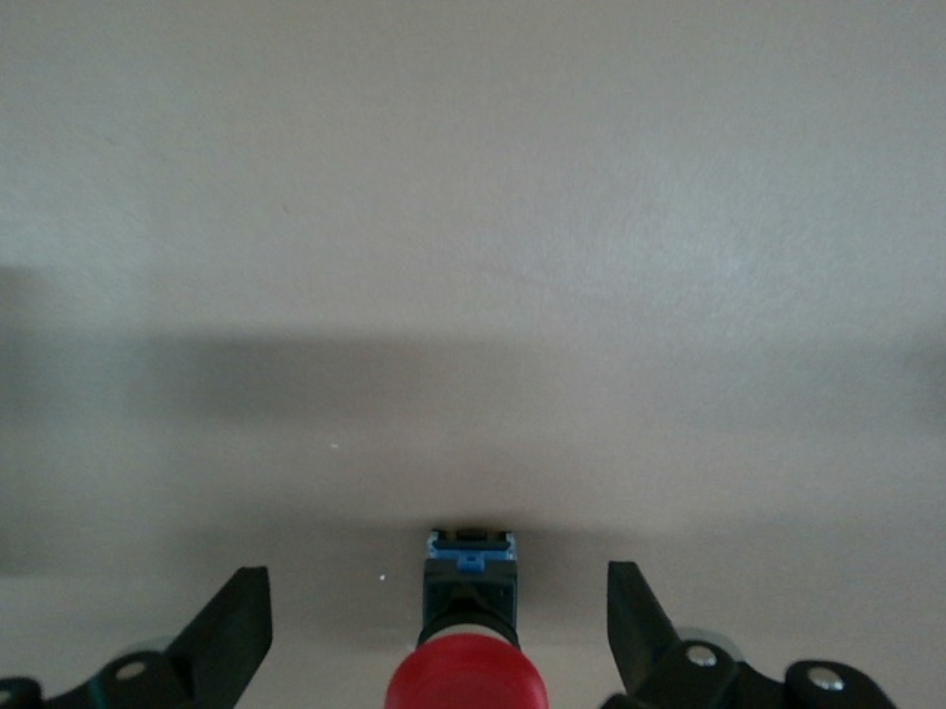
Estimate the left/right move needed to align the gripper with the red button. My estimate is 0.5 centimetres right.
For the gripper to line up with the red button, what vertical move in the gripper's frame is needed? Just 0.8 centimetres down.
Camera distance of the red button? That's 13.4 centimetres.
